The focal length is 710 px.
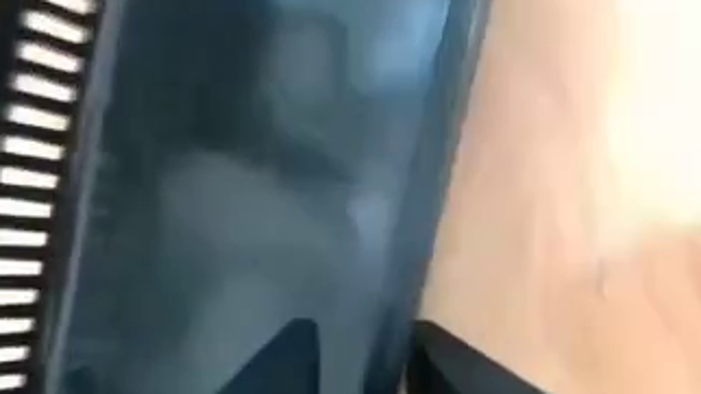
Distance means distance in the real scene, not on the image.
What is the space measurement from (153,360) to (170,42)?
0.220ft

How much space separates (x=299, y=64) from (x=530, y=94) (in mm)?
44

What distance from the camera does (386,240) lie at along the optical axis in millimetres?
132

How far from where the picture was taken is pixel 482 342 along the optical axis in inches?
5.03

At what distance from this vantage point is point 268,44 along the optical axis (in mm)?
142

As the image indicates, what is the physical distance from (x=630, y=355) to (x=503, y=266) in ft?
0.083

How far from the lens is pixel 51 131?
14.2 cm

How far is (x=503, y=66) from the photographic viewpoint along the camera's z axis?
131 millimetres

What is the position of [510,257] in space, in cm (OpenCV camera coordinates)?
(2.8, 1.1, 12.8)

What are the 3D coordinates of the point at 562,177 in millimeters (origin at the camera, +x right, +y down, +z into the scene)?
(37, -3, 126)

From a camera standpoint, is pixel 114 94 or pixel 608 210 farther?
pixel 114 94

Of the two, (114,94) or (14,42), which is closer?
(14,42)

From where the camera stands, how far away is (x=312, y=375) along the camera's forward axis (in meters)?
0.085

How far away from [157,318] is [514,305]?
7.2 centimetres

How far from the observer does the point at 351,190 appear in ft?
0.441

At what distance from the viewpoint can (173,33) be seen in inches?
5.82

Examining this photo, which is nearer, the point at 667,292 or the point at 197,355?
the point at 667,292

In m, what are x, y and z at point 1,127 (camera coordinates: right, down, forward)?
(-0.067, -0.013, 0.130)

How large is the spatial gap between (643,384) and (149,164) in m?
0.103

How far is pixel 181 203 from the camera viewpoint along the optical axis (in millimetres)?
146

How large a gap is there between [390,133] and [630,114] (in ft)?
0.134
